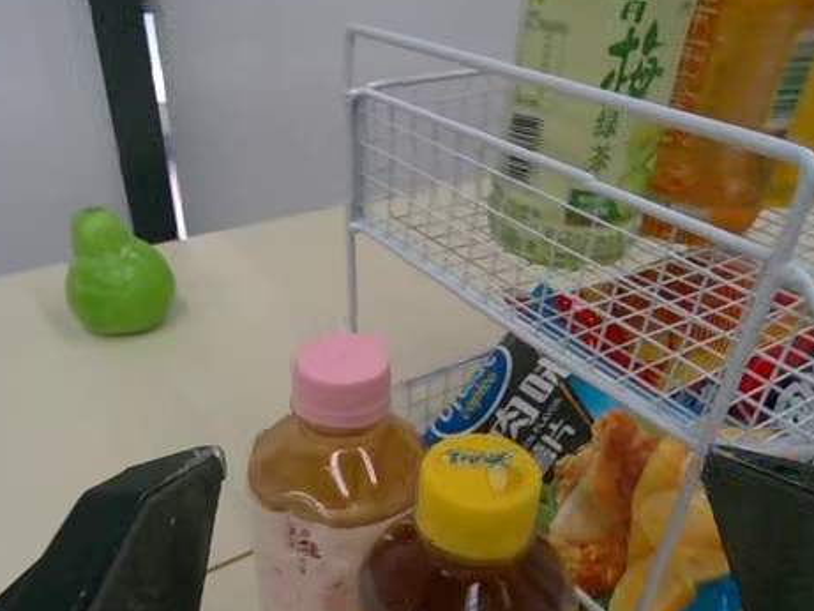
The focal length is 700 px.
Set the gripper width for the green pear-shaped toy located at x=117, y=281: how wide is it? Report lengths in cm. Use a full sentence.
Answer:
The green pear-shaped toy located at x=117, y=281 has a width of 6.7 centimetres.
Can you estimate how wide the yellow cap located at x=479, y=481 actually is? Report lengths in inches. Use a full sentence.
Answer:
The yellow cap located at x=479, y=481 measures 1.1 inches across.
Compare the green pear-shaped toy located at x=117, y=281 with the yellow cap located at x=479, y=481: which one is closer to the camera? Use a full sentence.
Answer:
Of the green pear-shaped toy located at x=117, y=281 and the yellow cap located at x=479, y=481, the one in front from the camera's view is the yellow cap.
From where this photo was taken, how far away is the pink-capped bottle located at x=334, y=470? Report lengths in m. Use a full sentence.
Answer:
The camera is separated from the pink-capped bottle located at x=334, y=470 by 0.211 metres.
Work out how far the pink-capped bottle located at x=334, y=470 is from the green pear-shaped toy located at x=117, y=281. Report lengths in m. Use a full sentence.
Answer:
The segment joining the pink-capped bottle located at x=334, y=470 and the green pear-shaped toy located at x=117, y=281 has a length of 0.332 metres.
